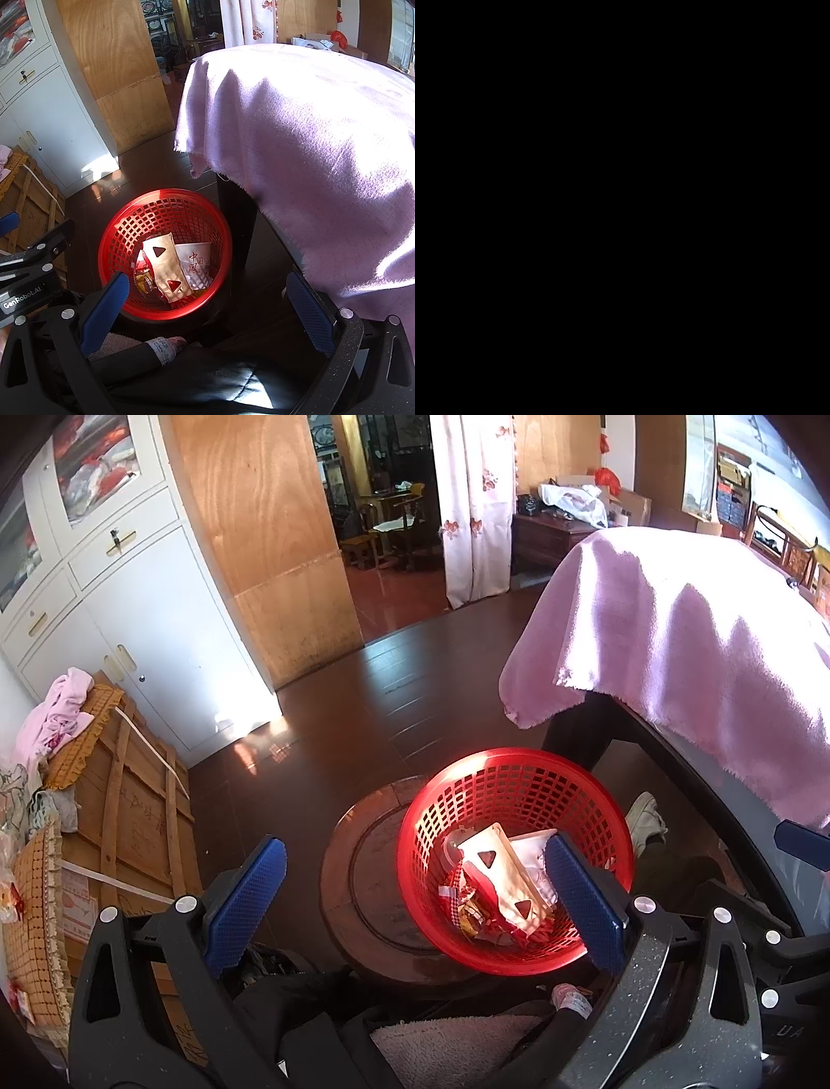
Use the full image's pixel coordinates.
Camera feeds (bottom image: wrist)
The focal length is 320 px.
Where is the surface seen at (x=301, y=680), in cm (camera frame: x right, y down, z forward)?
(-53.8, -31.0, 141.2)

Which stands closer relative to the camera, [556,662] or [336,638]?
[556,662]

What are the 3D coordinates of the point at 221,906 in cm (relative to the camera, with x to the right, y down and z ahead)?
(-5.1, 4.2, 6.5)

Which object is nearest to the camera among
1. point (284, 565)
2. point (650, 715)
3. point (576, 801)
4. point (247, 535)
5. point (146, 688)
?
point (650, 715)

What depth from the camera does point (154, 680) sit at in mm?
810

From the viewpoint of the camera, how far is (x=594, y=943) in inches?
2.60

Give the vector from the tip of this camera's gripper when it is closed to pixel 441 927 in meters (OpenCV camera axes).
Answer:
(0.021, 0.113, 0.101)

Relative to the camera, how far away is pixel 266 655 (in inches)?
54.46

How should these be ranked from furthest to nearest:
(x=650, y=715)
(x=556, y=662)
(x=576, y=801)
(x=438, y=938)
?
(x=576, y=801)
(x=556, y=662)
(x=438, y=938)
(x=650, y=715)

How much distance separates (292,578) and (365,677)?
1.899 feet

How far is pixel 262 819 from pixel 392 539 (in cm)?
263.0

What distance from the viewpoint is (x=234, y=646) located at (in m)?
0.947

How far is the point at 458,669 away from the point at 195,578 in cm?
106.3

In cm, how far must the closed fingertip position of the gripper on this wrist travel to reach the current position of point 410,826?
13.7

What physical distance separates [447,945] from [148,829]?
2.956 feet

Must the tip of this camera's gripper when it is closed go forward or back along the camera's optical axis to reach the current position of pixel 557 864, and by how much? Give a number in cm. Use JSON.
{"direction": "back", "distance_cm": 3.3}

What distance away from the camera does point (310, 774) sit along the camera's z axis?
1.047 meters

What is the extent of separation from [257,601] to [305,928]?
1.288 meters

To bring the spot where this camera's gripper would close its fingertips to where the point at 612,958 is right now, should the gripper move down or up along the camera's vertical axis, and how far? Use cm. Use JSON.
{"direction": "down", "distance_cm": 1.8}

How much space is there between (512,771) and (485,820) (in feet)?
0.269

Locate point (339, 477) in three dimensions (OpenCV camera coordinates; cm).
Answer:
(-86.8, -305.3, 256.4)

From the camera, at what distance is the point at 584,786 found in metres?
0.286

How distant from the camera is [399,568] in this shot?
2.396m

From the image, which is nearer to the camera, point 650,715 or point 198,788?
point 650,715

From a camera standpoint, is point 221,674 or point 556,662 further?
point 221,674

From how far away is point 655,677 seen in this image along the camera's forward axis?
0.169 metres

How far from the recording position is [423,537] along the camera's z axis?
2.418 metres
